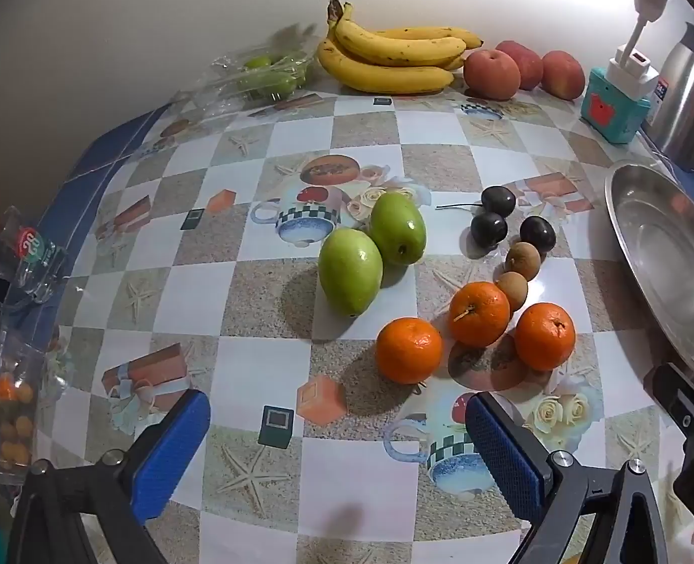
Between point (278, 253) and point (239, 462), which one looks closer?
point (239, 462)

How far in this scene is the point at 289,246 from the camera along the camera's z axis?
0.230 metres

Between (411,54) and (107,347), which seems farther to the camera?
(411,54)

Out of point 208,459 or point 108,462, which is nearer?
point 108,462

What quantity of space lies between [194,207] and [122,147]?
31.5 cm

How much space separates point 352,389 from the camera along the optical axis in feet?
0.568

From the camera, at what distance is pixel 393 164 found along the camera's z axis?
0.259 m

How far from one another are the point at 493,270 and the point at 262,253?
171 mm

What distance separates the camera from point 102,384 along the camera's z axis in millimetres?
190

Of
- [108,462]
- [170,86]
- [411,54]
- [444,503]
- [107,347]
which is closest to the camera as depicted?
[108,462]

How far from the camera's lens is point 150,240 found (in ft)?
0.850

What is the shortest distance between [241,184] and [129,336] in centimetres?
17.4

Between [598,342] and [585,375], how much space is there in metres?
0.029

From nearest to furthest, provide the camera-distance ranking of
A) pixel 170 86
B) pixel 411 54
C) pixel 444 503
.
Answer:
pixel 444 503
pixel 411 54
pixel 170 86

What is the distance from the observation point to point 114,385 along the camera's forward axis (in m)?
0.189

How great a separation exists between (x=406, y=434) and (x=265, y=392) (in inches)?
3.49

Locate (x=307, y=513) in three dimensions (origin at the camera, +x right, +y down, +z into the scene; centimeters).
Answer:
(-2.1, 13.1, 13.8)

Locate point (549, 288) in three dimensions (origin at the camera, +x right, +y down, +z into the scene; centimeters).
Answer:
(14.6, 0.2, 18.7)

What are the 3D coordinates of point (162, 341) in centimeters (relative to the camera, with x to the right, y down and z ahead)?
(-14.2, 4.4, 20.4)

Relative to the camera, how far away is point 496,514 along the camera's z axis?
0.123m

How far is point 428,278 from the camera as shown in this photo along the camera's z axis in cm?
20.3

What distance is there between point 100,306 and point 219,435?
7.45 inches

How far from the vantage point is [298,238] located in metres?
0.232
